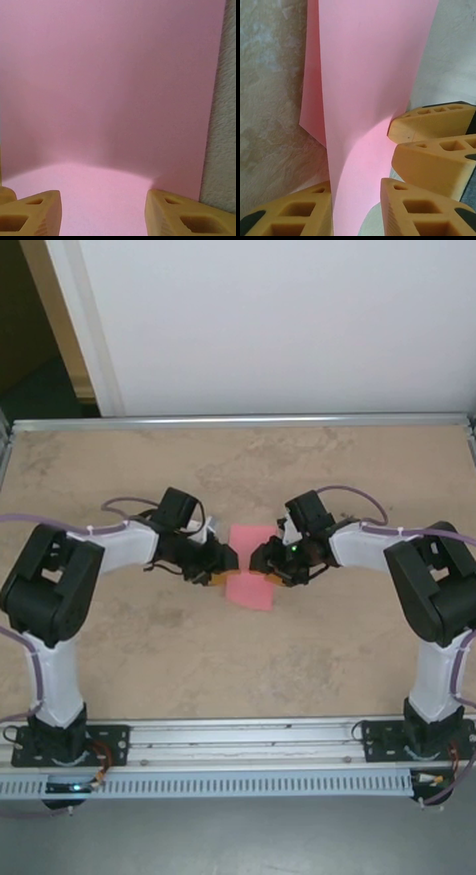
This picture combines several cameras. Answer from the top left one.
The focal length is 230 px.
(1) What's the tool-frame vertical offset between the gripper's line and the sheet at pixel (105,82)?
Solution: 4.5cm up in the tool frame.
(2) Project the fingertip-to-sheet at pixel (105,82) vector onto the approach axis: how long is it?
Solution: The sheet at pixel (105,82) is 1.4cm ahead.
